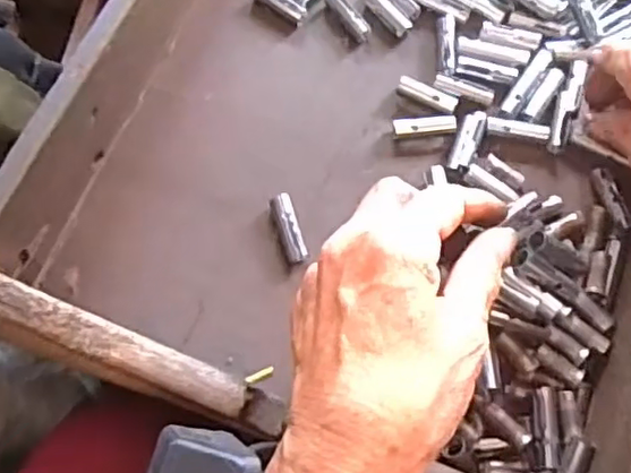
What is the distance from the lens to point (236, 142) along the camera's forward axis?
0.41 m

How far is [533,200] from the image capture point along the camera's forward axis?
372 mm

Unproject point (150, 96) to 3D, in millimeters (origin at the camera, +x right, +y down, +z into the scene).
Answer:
(-99, -85, 410)

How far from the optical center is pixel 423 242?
10.67 inches

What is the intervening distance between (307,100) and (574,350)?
207mm

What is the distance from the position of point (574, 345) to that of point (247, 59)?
25.0 cm

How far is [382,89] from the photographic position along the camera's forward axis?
419 mm

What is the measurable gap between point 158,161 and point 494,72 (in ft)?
0.69

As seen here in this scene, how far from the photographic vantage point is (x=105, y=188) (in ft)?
1.30

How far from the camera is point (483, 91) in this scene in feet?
1.33

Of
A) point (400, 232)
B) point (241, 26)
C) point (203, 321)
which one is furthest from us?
point (241, 26)

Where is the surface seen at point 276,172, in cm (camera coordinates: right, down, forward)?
(-2.2, -3.9, 40.2)

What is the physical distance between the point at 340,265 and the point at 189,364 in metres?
0.08

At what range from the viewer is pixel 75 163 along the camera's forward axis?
37.1cm

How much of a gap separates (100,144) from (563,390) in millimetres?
279

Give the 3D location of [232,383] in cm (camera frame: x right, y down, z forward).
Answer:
(-3.4, 5.9, 29.7)

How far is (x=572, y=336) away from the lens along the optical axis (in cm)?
35.4

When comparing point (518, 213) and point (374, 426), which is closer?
point (374, 426)

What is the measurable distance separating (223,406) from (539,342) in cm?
16.6

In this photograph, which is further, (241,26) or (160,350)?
(241,26)

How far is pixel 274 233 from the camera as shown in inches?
15.46

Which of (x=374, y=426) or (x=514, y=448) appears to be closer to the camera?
(x=374, y=426)

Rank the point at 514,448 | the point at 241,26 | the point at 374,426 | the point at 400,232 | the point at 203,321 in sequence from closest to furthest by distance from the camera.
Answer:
the point at 374,426 < the point at 400,232 < the point at 514,448 < the point at 203,321 < the point at 241,26
